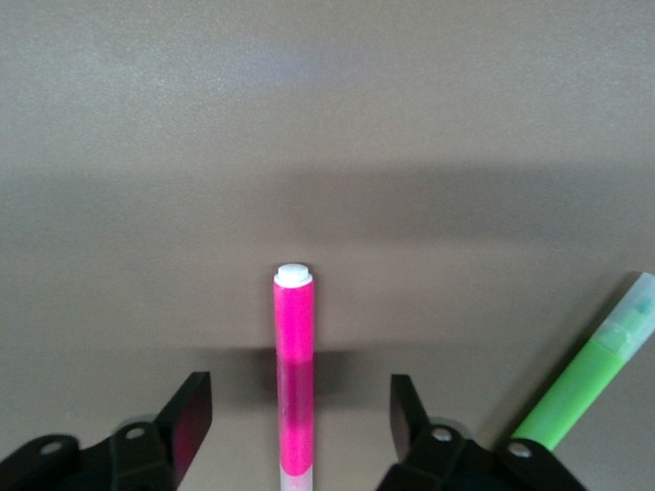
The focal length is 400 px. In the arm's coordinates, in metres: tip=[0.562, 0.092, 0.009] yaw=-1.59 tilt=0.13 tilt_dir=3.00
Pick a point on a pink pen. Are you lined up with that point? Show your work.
Pink pen: at (293, 373)
Going straight down, the gripper lands at: (304, 391)
Error right in the image ≈ -0.004 m
Error up in the image ≈ 0.009 m
Image right, in the arm's axes = (cos(yaw), sin(yaw)) = (cos(-1.59), sin(-1.59)) = (-0.019, -1.000)
Image up, in the arm's axes = (-sin(yaw), cos(yaw)) = (1.000, -0.019)
Move = error right × image right + error up × image up = -0.004 × (-0.019, -1.000) + 0.009 × (1.000, -0.019) = (0.009, 0.004) m
New position = tip + move = (0.562, 0.092) + (0.009, 0.004) = (0.571, 0.096) m
Distance to move = √(0.009² + 0.004²) = 0.010 m
Lined up (within 0.02 m)? 0.010 < 0.02, so yes
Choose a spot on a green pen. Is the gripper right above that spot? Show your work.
Green pen: at (595, 373)
Going straight down, the gripper lands at: (304, 391)
Error right in the image ≈ 0.122 m
Error up in the image ≈ 0.005 m
Image right, in the arm's axes = (cos(yaw), sin(yaw)) = (cos(-1.59), sin(-1.59)) = (-0.019, -1.000)
Image up, in the arm's axes = (-sin(yaw), cos(yaw)) = (1.000, -0.019)
Move = error right × image right + error up × image up = 0.122 × (-0.019, -1.000) + 0.005 × (1.000, -0.019) = (0.003, -0.122) m
New position = tip + move = (0.562, 0.092) + (0.003, -0.122) = (0.565, -0.030) m
Distance to move = √(0.003² + (-0.122)²) = 0.122 m
Lined up (within 0.02 m)? 0.122 ≥ 0.02, so no
